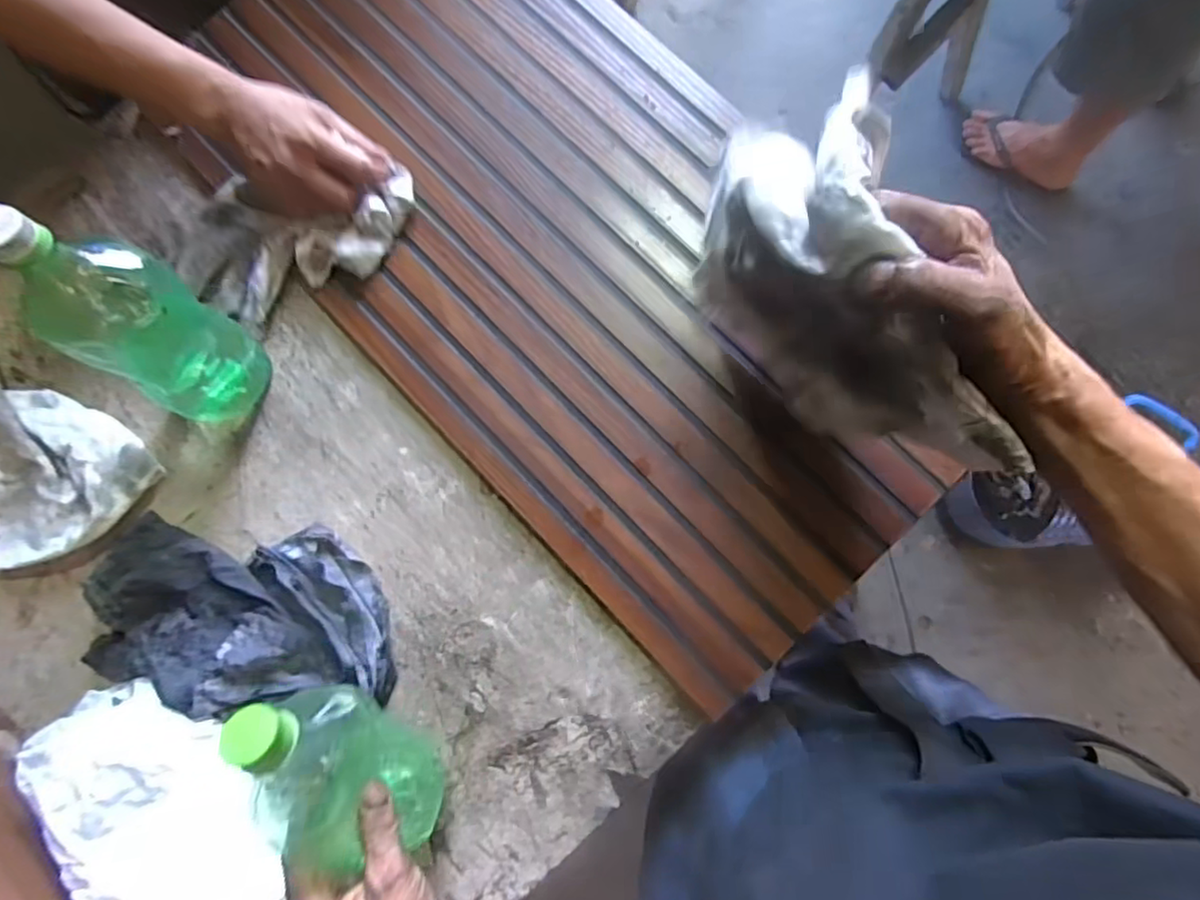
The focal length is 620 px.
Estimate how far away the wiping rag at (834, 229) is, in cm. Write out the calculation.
Opposite edges: (851, 67), (1024, 476)
Physical size ≈ 27.9 cm
Size in the image = √((1024 − 851)² + (476 − 67)²) = 444 px
Distance = focal length × physical size ÷ size in the image = 620 × 27.9 ÷ 444 = 39.0 cm
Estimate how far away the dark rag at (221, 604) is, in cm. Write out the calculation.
Opposite edges: (85, 600), (388, 602)
Physical size ≈ 24.5 cm
Size in the image = √((388 − 85)² + (602 − 600)²) = 303 px
Distance = focal length × physical size ÷ size in the image = 620 × 24.5 ÷ 303 = 50.1 cm
